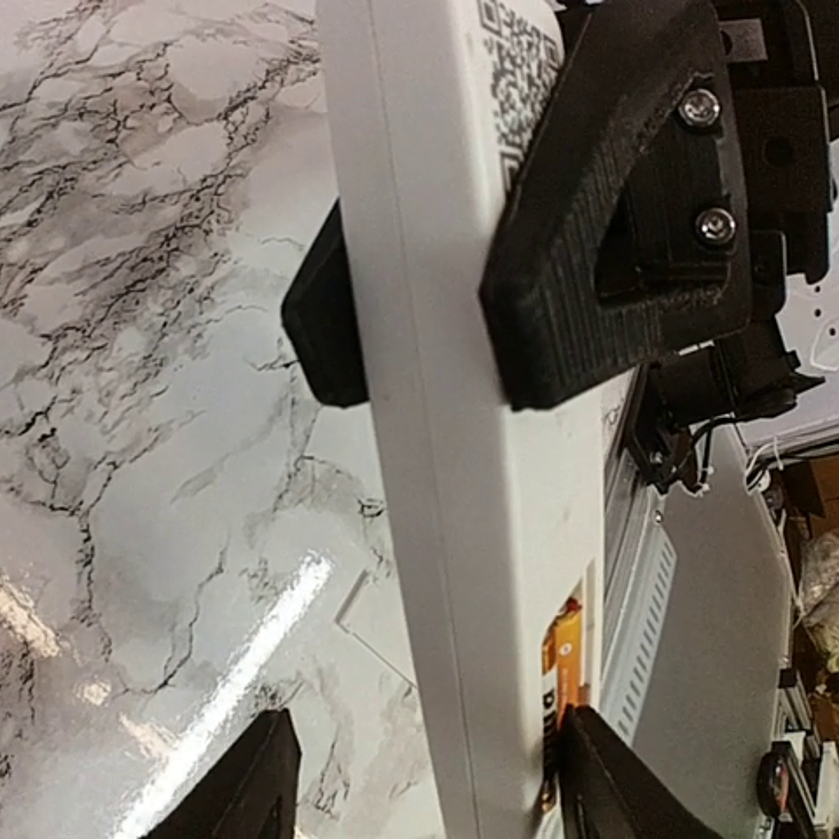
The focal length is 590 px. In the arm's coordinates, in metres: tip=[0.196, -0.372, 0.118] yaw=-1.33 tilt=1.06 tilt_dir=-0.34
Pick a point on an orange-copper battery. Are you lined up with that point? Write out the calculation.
Orange-copper battery: at (570, 621)
Where the gripper would land if it went straight down: (426, 738)
Error right in the picture ≈ 0.008 m
Error up in the picture ≈ 0.020 m
Picture right, in the arm's axes = (cos(yaw), sin(yaw)) = (cos(-1.33), sin(-1.33)) = (0.238, -0.971)
Picture up, in the arm's axes = (-sin(yaw), cos(yaw)) = (0.971, 0.238)
Move = error right × picture right + error up × picture up = 0.008 × (0.238, -0.971) + 0.020 × (0.971, 0.238) = (0.021, -0.003) m
New position = tip + move = (0.196, -0.372) + (0.021, -0.003) = (0.217, -0.375) m
Length of the move = √(0.021² + (-0.003)²) = 0.021 m
Lined up (within 0.02 m)? 0.021 ≥ 0.02, so no
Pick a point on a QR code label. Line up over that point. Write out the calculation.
QR code label: at (523, 53)
Where the gripper would land if it went straight down: (426, 738)
Error right in the picture ≈ -0.038 m (measured in the arm's xy plane; from this camera angle, the point appears right of the landing spot)
Error up in the picture ≈ 0.078 m
Picture right, in the arm's axes = (cos(yaw), sin(yaw)) = (cos(-1.33), sin(-1.33)) = (0.238, -0.971)
Picture up, in the arm's axes = (-sin(yaw), cos(yaw)) = (0.971, 0.238)
Move = error right × picture right + error up × picture up = -0.038 × (0.238, -0.971) + 0.078 × (0.971, 0.238) = (0.067, 0.055) m
New position = tip + move = (0.196, -0.372) + (0.067, 0.055) = (0.263, -0.317) m
Length of the move = √(0.067² + 0.055²) = 0.087 m
Lined up to begin with (within 0.02 m)? 0.087 ≥ 0.02, so no
